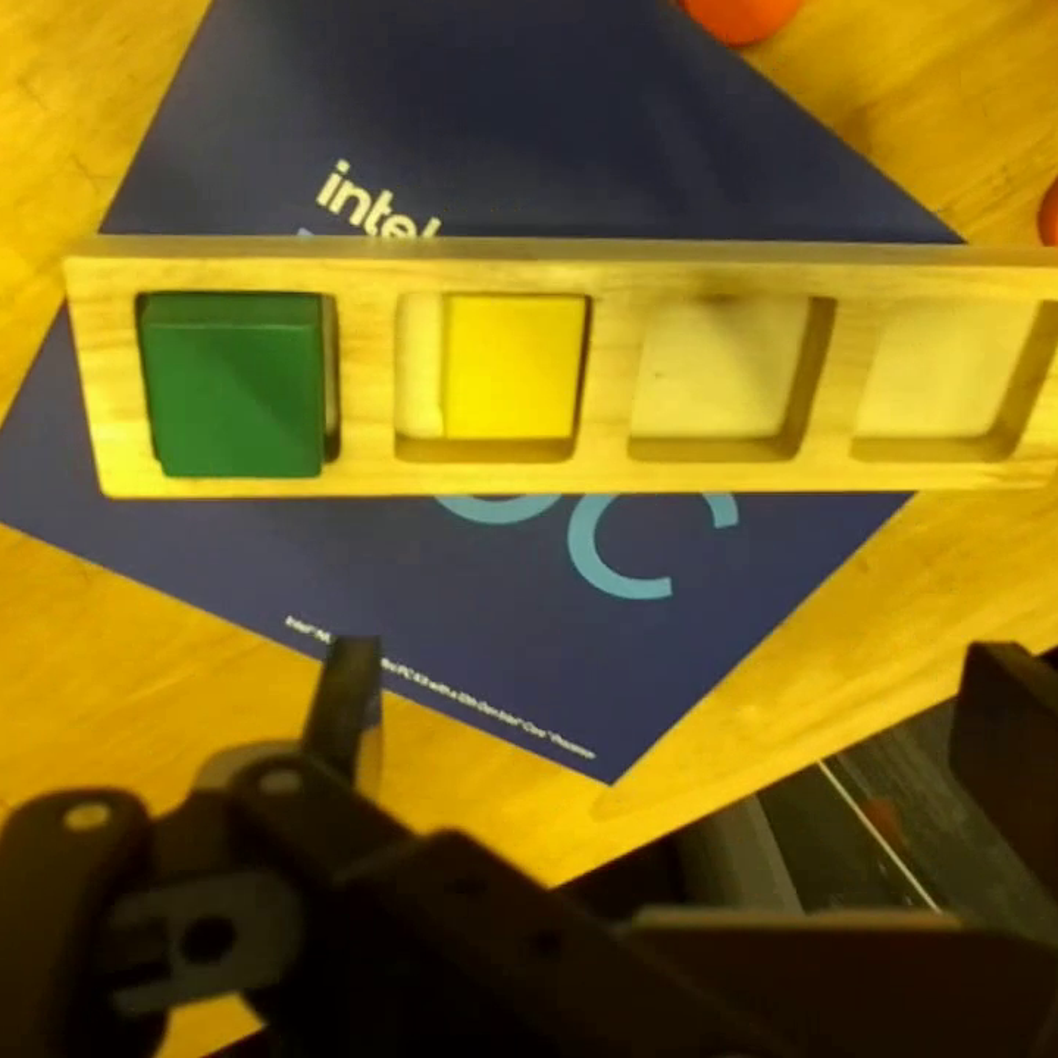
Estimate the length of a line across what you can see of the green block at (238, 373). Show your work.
Physical size ≈ 3.7 cm
Opposite edges: (238, 291), (238, 478)
Apparent size = 478 - 291 = 187 px
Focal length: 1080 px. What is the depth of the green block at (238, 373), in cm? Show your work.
Distance = focal length × physical size / apparent size = 1080 × 3.7 / 187 = 21.4 cm
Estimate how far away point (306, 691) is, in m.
0.449
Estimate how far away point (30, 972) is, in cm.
8.7
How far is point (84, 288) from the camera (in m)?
0.202
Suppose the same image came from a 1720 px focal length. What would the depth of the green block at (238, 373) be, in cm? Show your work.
Distance = focal length × physical size / apparent size = 1720 × 3.7 / 187 = 34.0 cm
